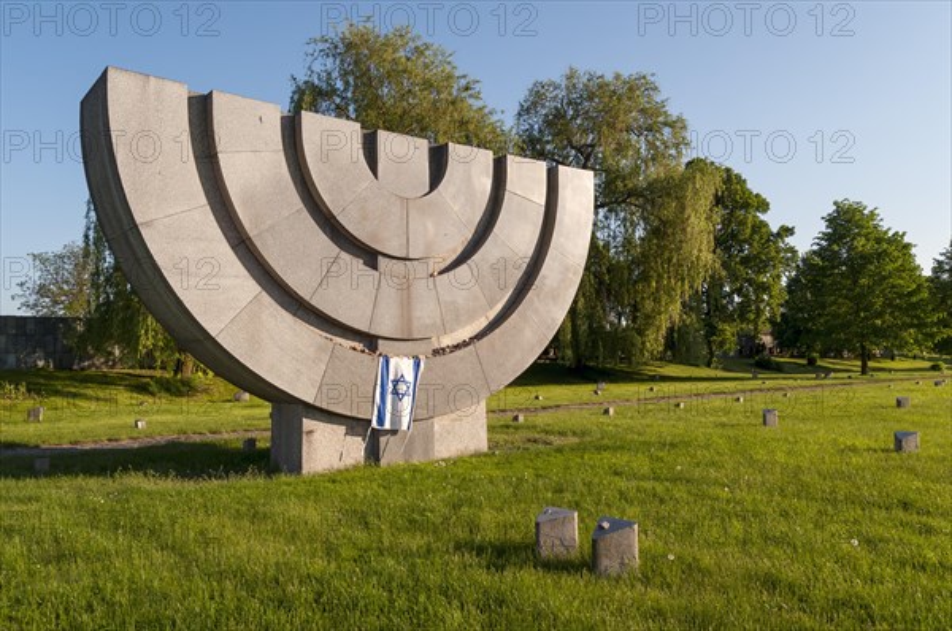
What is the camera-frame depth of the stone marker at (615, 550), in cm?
450.0
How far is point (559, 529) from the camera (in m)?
4.805
